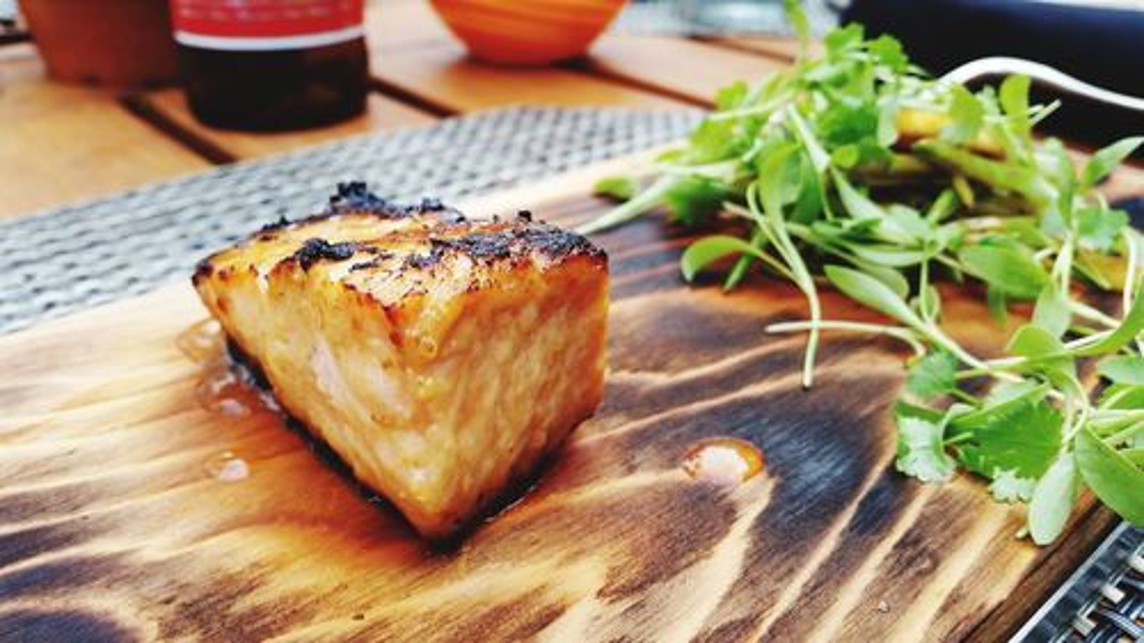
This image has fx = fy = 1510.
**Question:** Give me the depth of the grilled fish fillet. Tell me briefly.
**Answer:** The range from the camera to the grilled fish fillet is 0.236 m.

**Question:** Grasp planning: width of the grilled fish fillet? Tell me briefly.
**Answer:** Width-wise, the grilled fish fillet comes in at 0.047 m.

